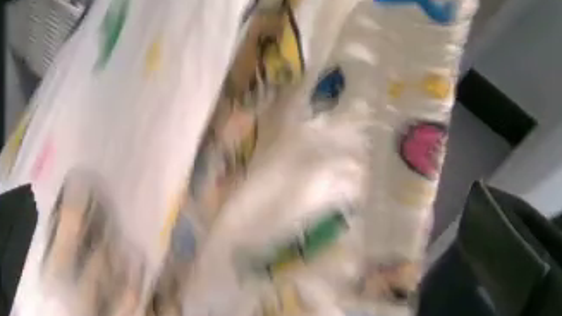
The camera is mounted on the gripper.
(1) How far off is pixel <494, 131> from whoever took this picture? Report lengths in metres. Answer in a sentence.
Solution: The range from the camera to pixel <494, 131> is 1.61 metres.
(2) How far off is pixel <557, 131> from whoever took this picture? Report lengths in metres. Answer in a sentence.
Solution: The range from the camera to pixel <557, 131> is 1.26 metres.
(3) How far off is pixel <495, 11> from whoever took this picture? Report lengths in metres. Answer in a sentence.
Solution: The range from the camera to pixel <495, 11> is 1.32 metres.
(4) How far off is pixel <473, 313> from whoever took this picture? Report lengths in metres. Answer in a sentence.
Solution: The range from the camera to pixel <473, 313> is 0.48 metres.
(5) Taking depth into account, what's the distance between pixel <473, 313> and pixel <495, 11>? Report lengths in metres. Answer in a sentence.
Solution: As the crow flies, pixel <473, 313> to pixel <495, 11> is 1.00 metres.
